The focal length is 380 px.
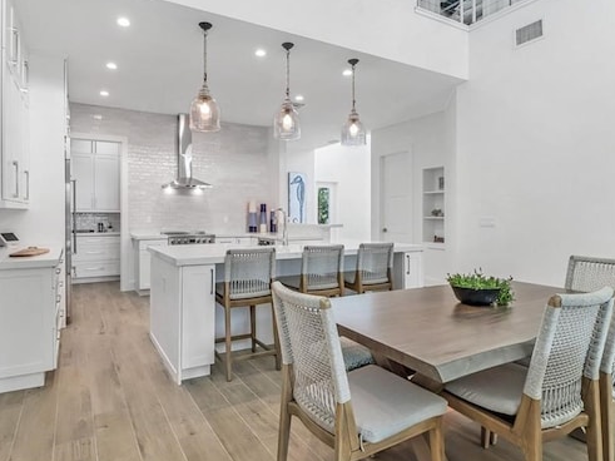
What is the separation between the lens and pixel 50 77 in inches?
143

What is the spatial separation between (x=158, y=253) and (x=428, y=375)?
237 cm

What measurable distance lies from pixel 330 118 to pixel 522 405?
566 centimetres

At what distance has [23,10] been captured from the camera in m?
2.87

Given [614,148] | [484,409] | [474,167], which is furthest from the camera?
[474,167]

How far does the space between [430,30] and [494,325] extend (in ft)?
12.6

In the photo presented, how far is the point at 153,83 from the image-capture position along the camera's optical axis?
4.69 m

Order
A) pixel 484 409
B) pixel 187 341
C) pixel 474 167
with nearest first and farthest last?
pixel 484 409, pixel 187 341, pixel 474 167

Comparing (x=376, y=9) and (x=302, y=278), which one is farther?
(x=376, y=9)

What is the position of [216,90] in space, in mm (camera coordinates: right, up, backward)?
(-1231, 1872, -5006)

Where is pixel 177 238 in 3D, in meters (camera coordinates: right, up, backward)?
(-1.92, -0.12, -5.50)

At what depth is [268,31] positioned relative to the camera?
3347 mm

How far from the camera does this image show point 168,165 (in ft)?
20.5

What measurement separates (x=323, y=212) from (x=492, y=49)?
276 inches

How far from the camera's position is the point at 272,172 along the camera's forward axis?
23.8 feet

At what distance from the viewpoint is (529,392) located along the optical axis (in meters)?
1.43

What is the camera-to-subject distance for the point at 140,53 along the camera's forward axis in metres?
3.76

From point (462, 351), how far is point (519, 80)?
3980 millimetres

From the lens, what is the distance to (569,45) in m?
3.90

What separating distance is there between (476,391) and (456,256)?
12.0ft

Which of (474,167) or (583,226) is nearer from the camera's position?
(583,226)

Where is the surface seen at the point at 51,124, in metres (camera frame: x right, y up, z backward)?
(-2.54, 1.05, -3.61)

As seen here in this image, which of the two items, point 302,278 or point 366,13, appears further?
point 366,13
